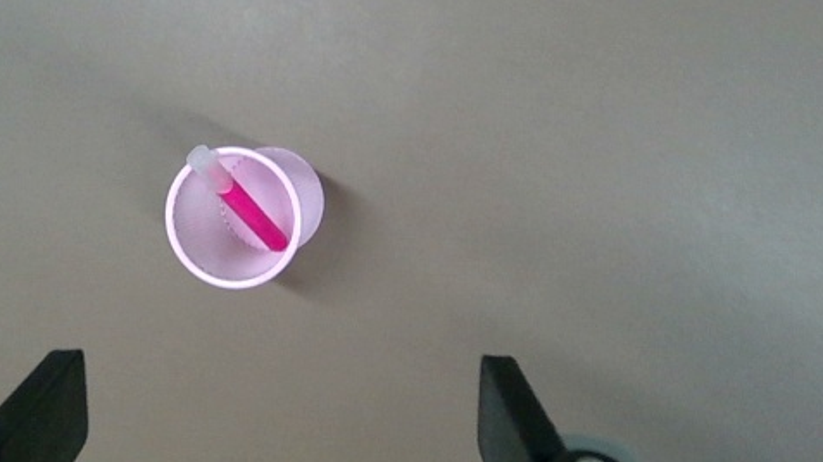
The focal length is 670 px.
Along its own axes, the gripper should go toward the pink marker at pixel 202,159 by six centimetres to the left and three centimetres up.
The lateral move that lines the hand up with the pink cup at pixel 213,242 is seven centimetres to the left.
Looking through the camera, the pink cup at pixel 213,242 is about forty-seven centimetres away.
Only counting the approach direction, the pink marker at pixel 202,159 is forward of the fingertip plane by twenty-five centimetres.
